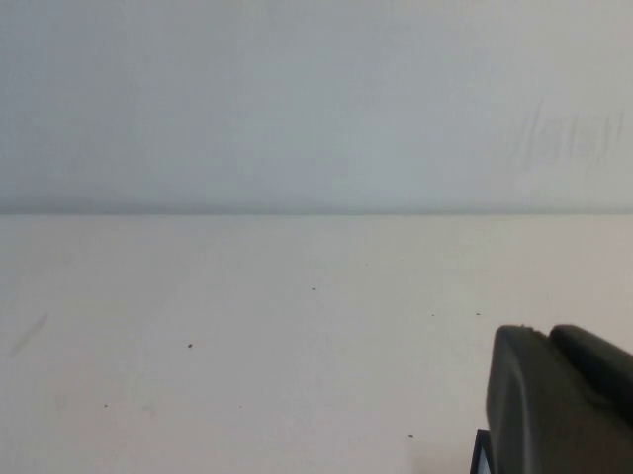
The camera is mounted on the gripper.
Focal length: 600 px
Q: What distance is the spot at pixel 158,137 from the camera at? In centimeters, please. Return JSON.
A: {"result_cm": 75.8}
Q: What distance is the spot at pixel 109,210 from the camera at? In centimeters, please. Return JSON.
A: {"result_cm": 81.2}
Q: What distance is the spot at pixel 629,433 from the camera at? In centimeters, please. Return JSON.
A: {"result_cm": 7.7}
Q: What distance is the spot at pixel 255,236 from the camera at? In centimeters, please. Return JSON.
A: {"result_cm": 77.8}
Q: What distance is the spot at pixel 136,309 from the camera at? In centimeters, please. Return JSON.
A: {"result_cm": 60.5}
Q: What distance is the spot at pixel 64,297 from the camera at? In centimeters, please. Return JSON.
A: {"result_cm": 62.9}
